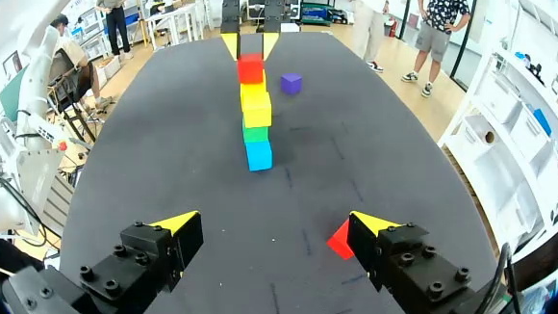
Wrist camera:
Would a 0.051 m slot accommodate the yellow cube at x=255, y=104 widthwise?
Yes
